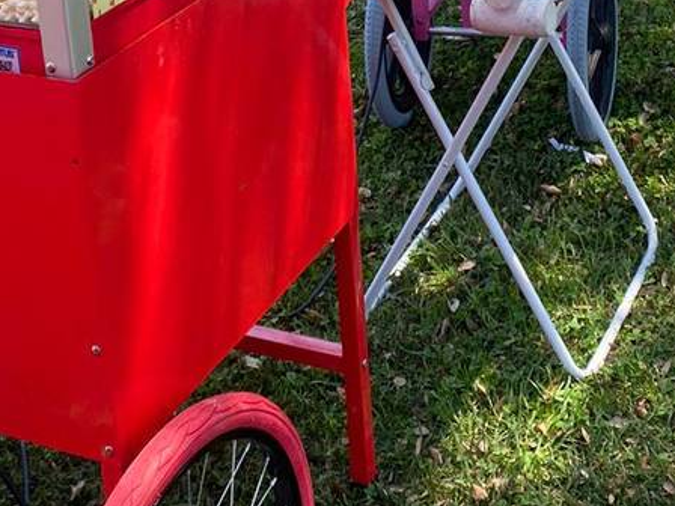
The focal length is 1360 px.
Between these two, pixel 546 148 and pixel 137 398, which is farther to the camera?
pixel 546 148

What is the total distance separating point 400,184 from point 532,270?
0.57 meters

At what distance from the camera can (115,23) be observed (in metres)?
1.80

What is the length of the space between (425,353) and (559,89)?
4.21ft

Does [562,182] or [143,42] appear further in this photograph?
[562,182]

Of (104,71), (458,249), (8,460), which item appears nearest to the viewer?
(104,71)

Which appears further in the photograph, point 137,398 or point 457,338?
point 457,338

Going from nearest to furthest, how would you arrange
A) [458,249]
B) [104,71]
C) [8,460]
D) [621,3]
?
[104,71]
[8,460]
[458,249]
[621,3]

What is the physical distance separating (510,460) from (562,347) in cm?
32

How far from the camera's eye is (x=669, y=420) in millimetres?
3007

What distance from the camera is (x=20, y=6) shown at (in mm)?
1778

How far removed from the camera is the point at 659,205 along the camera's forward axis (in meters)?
3.68

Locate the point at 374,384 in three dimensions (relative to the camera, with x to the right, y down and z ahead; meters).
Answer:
(0.09, 0.31, 3.19)

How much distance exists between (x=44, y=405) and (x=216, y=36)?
1.93 ft

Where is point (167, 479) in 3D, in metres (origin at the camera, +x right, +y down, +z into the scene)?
(-0.23, 0.31, 1.88)

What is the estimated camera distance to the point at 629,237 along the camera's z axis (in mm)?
3592

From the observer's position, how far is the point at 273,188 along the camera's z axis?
224 centimetres

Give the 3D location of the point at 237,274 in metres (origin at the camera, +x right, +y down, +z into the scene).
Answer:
(-0.16, 0.03, 2.16)

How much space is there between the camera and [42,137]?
176 centimetres

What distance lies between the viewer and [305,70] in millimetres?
2284

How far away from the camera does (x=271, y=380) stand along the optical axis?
325cm

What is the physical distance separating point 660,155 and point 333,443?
4.73ft

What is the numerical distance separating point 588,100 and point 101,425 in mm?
1753
